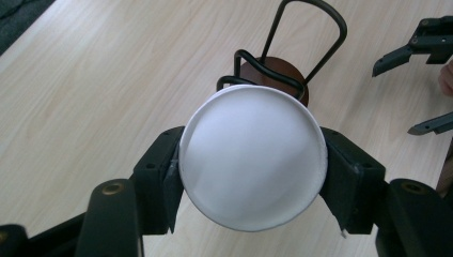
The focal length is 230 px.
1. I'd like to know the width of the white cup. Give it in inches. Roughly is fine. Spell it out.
Two inches.
